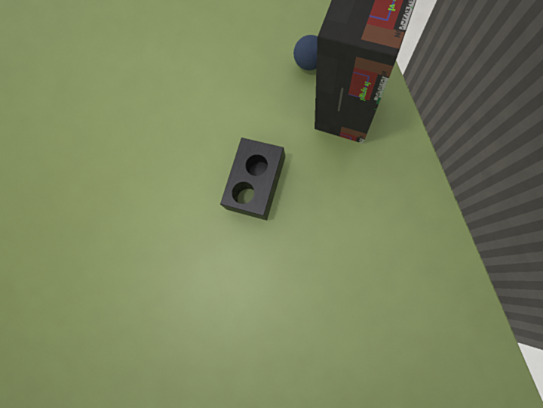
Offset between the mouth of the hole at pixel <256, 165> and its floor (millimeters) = 27
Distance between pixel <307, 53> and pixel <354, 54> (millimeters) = 154
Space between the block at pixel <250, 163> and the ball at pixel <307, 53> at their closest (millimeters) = 108
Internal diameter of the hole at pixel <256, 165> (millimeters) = 25
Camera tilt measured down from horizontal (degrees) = 76
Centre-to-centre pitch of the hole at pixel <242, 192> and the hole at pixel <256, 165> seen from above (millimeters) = 34
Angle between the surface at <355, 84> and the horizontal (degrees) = 90
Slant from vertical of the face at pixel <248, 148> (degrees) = 90
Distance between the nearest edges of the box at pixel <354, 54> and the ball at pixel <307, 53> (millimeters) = 18
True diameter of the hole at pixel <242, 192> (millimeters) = 25
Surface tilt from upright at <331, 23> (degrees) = 90
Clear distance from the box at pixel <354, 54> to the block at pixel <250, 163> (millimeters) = 49
